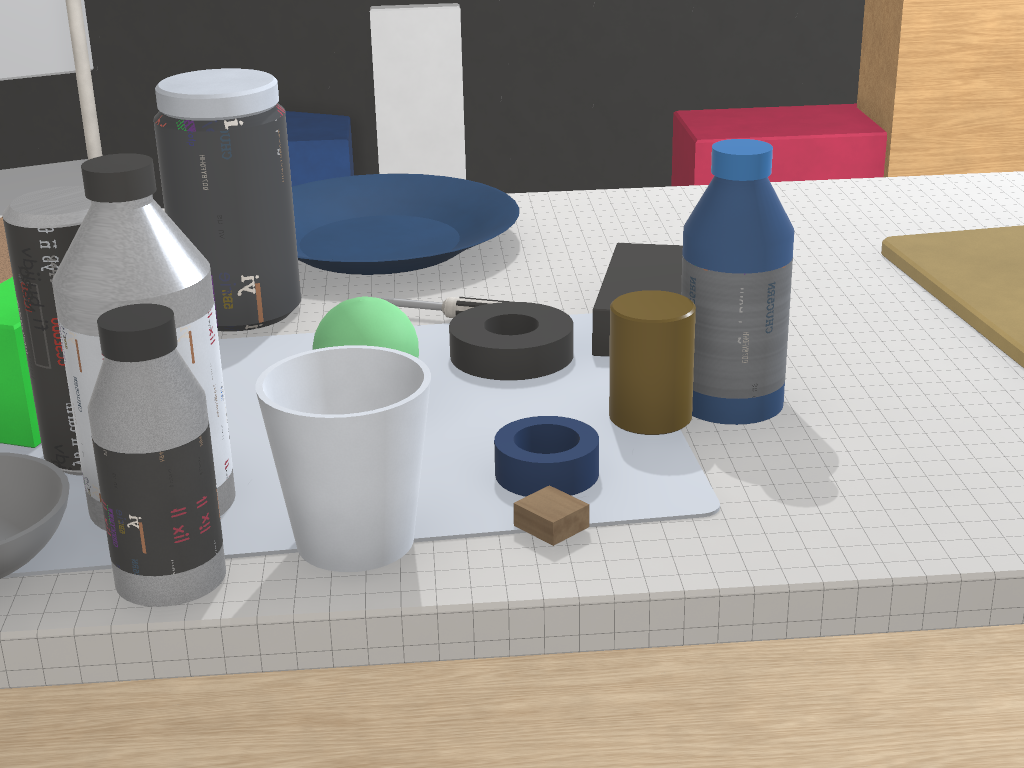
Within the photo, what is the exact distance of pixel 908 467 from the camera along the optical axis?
2.358 feet

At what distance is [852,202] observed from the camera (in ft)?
3.617

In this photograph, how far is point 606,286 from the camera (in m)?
0.865

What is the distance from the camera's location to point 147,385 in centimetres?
58.1

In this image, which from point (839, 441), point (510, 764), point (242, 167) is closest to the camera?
point (839, 441)

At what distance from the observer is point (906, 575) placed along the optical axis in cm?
63.0

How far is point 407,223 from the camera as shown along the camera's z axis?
106.6 cm

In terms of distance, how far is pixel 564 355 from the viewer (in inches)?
32.60

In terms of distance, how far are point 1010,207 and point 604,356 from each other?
1.349ft

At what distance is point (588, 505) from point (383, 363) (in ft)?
0.368

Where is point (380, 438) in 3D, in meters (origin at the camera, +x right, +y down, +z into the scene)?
(-0.054, 0.022, 0.605)

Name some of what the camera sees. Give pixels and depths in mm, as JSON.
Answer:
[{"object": "bottle", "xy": [154, 462], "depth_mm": 588}]

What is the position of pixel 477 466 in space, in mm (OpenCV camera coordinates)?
(-17, 41, 725)

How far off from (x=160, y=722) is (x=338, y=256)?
1203mm

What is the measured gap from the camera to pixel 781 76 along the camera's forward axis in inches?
126.54

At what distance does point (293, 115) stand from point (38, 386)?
3049 mm

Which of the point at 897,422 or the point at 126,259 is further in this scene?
the point at 897,422

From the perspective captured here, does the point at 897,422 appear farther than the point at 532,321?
No
